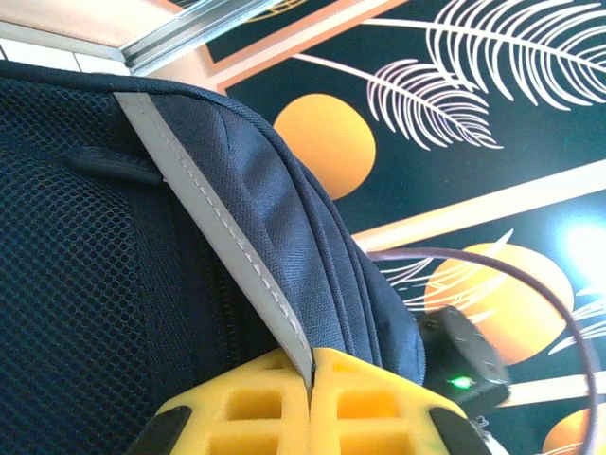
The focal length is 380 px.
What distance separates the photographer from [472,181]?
0.583 metres

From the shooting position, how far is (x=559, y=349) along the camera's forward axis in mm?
631

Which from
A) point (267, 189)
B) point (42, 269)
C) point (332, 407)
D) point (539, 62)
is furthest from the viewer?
point (539, 62)

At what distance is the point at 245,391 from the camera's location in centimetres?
7.1

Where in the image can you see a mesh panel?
[66, 303]

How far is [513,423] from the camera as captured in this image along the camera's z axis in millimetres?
691

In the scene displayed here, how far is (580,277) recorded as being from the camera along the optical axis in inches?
23.12

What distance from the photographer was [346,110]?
0.598 metres

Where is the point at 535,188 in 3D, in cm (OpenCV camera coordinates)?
(35.6, -6.3, 56.5)

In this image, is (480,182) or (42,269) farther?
(480,182)

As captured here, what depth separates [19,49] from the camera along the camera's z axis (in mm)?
414

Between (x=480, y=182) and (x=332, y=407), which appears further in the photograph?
(x=480, y=182)

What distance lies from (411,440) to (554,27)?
629 mm

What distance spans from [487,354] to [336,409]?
223 mm

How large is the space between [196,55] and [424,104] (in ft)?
1.251

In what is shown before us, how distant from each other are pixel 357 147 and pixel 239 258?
55.1 centimetres

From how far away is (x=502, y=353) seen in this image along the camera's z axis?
0.658 metres

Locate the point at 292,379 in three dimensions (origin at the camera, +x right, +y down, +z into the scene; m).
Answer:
(-0.002, 0.029, 0.073)
